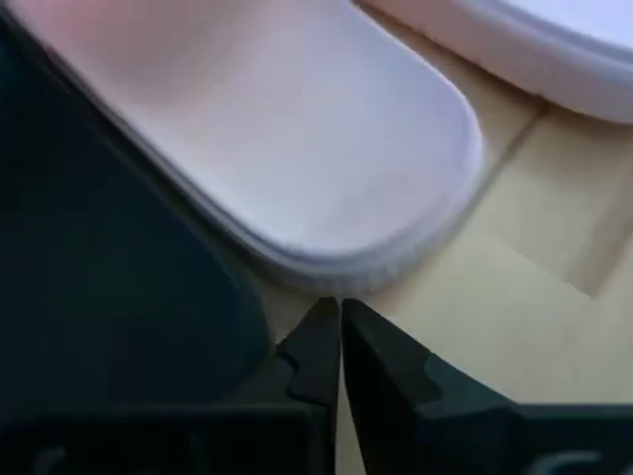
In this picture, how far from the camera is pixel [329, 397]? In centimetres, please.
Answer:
Around 6.0 cm.
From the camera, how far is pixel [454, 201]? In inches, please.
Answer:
5.4 in from the camera.
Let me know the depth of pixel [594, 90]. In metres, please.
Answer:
0.137 m from the camera.
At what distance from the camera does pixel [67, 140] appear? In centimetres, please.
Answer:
Somewhere near 14.6 cm.
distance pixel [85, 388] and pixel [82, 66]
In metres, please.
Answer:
Just about 0.113 m.
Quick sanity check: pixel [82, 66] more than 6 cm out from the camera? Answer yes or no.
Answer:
Yes
